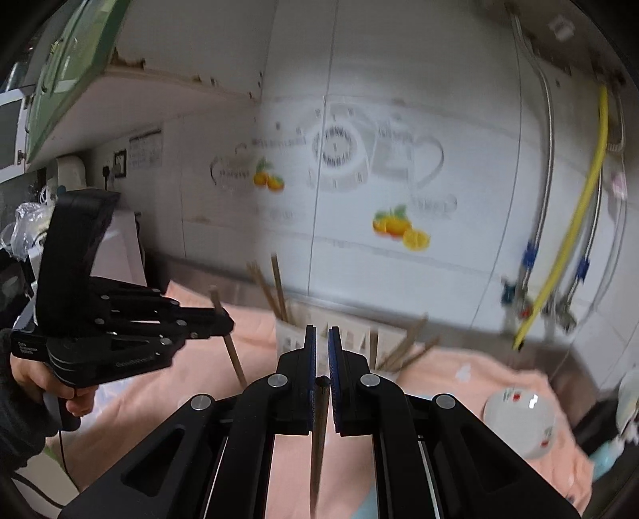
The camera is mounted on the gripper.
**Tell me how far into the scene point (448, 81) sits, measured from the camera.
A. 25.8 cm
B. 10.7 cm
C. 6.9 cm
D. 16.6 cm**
A.

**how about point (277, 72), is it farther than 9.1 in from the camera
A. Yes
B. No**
A.

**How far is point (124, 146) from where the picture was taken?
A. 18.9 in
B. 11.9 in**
A.

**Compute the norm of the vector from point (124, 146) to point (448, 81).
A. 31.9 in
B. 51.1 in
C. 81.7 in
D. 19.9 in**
A.

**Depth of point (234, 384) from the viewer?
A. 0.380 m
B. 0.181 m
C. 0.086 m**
A.

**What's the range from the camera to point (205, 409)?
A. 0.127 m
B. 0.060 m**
B.

